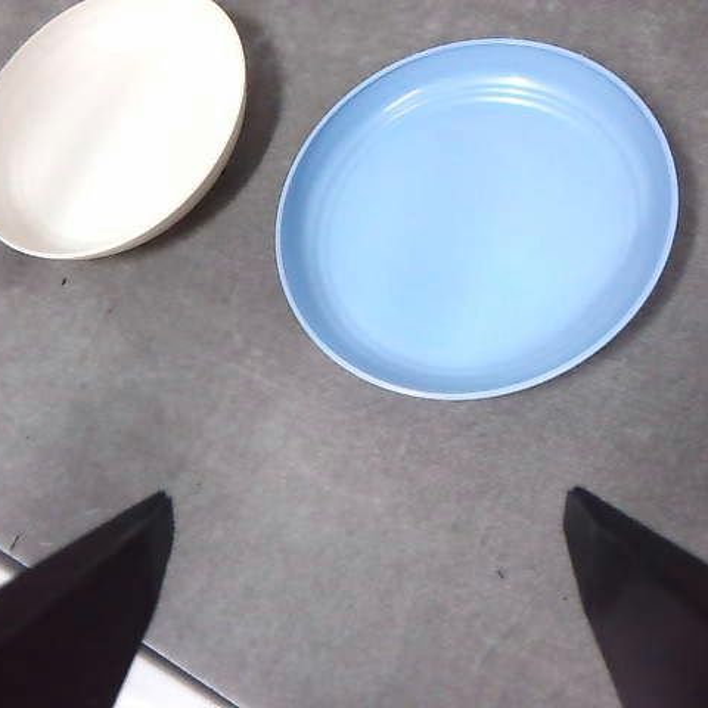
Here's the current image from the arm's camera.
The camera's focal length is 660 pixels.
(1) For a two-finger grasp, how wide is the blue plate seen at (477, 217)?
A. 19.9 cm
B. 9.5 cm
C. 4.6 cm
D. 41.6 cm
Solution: A
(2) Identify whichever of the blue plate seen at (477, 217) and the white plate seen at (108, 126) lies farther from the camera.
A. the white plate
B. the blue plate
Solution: A
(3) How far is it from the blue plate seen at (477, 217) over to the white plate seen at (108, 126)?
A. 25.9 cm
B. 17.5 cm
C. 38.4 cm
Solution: A
